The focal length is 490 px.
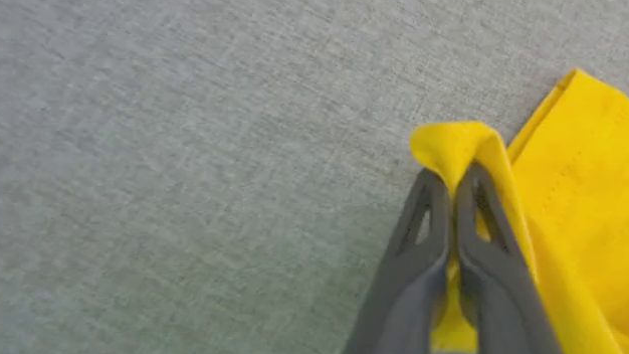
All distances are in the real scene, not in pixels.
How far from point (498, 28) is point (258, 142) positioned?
7.4 centimetres

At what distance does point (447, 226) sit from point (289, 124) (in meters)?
0.054

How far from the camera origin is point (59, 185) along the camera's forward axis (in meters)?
0.120

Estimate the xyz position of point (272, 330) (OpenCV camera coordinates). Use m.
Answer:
(-0.008, 0.033, 0.112)

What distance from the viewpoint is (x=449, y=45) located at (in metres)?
0.131

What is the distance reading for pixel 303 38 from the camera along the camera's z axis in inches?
5.11

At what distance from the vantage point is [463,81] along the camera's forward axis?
12.8 centimetres

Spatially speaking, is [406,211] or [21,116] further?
[21,116]

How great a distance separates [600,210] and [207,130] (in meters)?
0.100

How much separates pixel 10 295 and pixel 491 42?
127mm

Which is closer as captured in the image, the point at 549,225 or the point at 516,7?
the point at 549,225

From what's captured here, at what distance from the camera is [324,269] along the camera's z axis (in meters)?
0.115

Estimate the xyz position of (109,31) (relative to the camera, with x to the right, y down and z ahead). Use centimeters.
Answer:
(-4.8, -3.5, 12.9)

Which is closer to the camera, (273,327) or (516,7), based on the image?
(273,327)

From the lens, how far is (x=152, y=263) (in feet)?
0.379

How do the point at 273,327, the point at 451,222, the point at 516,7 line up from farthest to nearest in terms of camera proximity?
the point at 516,7 > the point at 273,327 > the point at 451,222

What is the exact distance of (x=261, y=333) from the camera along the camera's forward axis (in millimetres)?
112

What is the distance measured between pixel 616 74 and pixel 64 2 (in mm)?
148

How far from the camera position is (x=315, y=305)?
113 mm

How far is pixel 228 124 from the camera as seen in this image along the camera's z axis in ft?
0.405

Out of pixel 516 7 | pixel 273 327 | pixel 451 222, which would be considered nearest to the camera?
pixel 451 222

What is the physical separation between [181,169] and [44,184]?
0.027 metres

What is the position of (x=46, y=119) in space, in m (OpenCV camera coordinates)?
(-0.058, -0.013, 0.123)
